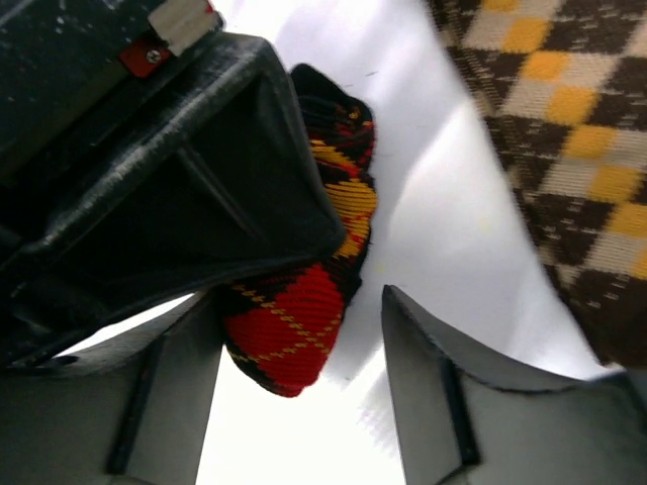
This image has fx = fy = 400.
Q: Distance from the jaw tips to the rolled red sock seen at (344, 192) along the approach axis? Round it. Reply in plain English.
A: 0.02 meters more.
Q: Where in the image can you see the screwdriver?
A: I can't spot any screwdriver.
